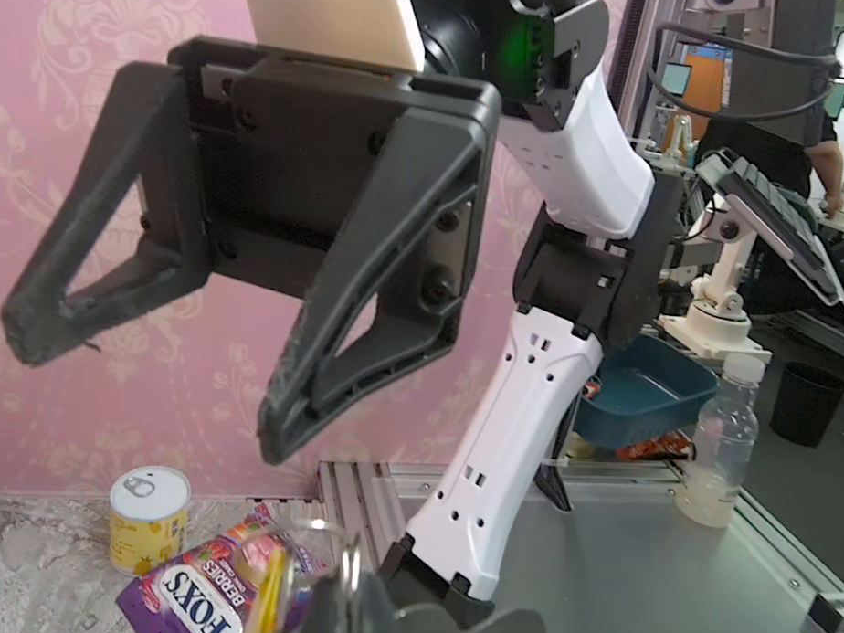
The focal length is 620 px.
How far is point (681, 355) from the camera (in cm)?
93.7
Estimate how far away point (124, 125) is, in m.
0.15
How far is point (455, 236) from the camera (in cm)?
15.9
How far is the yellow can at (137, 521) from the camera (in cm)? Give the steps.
Physical span ≈ 6.9 cm
Edges: (110, 521), (186, 521)
Apparent span = 186 − 110 = 76 px
Depth = focal length × physical span ÷ apparent span = 620 × 6.9 ÷ 76 = 56.3 cm
